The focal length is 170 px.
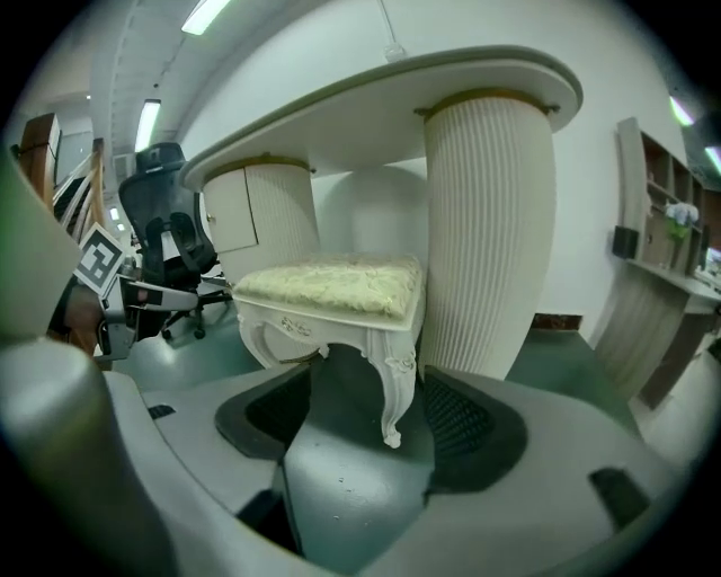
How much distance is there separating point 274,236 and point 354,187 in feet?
1.448

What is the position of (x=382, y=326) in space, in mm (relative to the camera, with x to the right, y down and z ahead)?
(24, 48, 191)

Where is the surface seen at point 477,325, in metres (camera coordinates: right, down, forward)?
(0.235, 0.083, 0.303)

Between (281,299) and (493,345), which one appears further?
(493,345)

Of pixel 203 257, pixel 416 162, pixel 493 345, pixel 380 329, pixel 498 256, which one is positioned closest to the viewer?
pixel 380 329

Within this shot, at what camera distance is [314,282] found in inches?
9.09

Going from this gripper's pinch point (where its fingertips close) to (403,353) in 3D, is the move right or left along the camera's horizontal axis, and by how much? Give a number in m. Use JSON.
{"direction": "right", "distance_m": 0.060}

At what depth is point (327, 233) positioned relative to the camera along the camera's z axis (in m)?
0.841

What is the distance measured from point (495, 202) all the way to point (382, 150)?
0.409 meters

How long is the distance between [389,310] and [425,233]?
0.588 meters

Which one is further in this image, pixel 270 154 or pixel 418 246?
pixel 418 246

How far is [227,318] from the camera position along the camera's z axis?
0.966 metres

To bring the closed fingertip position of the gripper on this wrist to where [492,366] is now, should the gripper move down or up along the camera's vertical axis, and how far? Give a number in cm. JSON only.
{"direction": "down", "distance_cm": 15.0}

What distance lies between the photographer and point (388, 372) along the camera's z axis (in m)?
0.209

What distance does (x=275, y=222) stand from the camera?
44.5 cm

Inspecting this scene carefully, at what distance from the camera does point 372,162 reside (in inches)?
22.69

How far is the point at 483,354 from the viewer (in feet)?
1.044

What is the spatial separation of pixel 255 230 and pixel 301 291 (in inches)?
13.06

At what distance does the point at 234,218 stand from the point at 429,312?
57.6 cm

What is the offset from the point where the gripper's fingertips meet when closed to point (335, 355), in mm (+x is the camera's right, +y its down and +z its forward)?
(-96, 227, 529)

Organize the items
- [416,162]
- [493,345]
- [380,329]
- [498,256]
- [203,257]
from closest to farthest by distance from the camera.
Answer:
[380,329], [498,256], [493,345], [416,162], [203,257]

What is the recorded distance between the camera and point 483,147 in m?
0.188

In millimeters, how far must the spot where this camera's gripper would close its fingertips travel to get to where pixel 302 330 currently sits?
173

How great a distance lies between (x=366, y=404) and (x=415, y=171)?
2.736 ft

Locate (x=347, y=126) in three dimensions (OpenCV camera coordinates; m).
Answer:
(-0.031, -0.353, 0.300)

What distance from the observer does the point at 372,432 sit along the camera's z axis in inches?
14.07

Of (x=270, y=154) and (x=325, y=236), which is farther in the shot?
(x=325, y=236)
